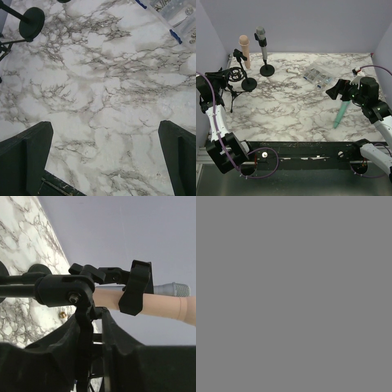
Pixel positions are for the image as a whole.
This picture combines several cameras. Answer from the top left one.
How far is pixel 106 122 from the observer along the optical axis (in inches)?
16.85

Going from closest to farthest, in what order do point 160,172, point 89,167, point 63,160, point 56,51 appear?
point 160,172 < point 89,167 < point 63,160 < point 56,51

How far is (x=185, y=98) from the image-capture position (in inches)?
13.54

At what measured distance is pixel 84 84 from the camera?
48.3 centimetres

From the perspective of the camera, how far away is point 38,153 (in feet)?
0.40

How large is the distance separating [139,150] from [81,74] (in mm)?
238

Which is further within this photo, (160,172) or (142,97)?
(142,97)

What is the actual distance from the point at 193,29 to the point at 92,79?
247mm

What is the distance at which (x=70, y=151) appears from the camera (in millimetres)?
471

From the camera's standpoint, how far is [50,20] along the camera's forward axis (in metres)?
0.60

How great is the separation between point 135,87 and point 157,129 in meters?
0.10

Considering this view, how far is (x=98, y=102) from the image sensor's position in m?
0.45

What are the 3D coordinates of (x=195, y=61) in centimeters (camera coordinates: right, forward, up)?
(18.4, 34.6, 6.8)

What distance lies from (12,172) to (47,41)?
550mm

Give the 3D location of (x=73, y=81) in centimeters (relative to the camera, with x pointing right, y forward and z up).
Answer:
(-6.4, 50.6, 4.2)

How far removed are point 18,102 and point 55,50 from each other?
7.96 inches

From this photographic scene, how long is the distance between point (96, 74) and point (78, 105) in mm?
88

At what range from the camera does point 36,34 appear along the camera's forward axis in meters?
0.62

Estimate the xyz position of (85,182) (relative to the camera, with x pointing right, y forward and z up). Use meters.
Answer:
(-0.029, 0.432, -0.191)

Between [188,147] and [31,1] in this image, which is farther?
[31,1]

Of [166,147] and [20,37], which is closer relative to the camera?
[166,147]

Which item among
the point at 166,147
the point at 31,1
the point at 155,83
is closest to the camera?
the point at 166,147

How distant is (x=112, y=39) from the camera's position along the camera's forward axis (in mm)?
460
